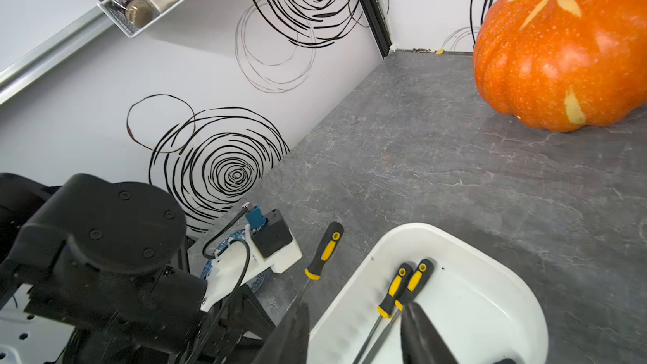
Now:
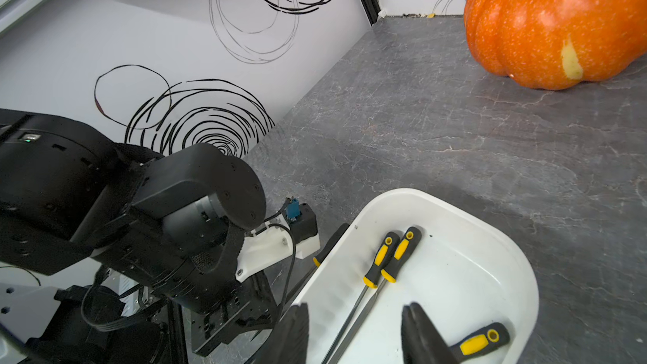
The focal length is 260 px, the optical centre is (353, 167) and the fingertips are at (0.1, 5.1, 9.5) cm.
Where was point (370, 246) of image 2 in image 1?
[384, 277]
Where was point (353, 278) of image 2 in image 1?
[368, 308]
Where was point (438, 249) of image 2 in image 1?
[450, 282]
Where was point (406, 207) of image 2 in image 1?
[419, 240]
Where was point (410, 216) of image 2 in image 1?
[423, 249]
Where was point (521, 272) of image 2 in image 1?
[531, 311]
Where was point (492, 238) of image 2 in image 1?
[503, 276]
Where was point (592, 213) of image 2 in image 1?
[598, 253]
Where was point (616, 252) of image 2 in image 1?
[623, 293]
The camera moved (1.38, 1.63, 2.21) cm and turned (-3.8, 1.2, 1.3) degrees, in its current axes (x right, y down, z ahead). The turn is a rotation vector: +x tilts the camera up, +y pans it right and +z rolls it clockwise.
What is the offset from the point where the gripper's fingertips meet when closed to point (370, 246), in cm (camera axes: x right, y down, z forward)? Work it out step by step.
Same point in image 1: (384, 277)
Lens distortion: small
Without the rotation = (384, 277) rotated by (3.8, -1.2, -1.3) degrees = (380, 256)
Shift in x = 380 - 370 = 10 px
Pixels from centre = 380 - 353 = 27 px
Depth = (focal length × move right - pixels from centre × move ahead) / shift = (260 × 1.38 - 27 × 2.21) / 10 = (358.8 - 59.67) / 10 = 299.13 / 10 = 29.9 cm
Right of the camera ≈ 1.9 cm
Down from the camera ≈ 8.5 cm
From the fingertips = (right, down, depth) - fingertips = (1.9, 8.5, 29.9) - (0.1, 5.1, 9.5) = (1.8, 3.4, 20.4) cm
Is that point where the fingertips would close? no
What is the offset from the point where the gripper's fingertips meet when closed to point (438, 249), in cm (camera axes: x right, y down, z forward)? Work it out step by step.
Same point in image 1: (450, 282)
Lens distortion: small, but non-square pixels can throw off triangulation
Depth by eye ≈ 28.0 cm
Right of the camera ≈ 9.1 cm
Down from the camera ≈ 8.2 cm
From the fingertips = (right, down, depth) - fingertips = (9.1, 8.2, 28.0) - (0.1, 5.1, 9.5) = (9.0, 3.1, 18.5) cm
Is that point where the fingertips would close? no
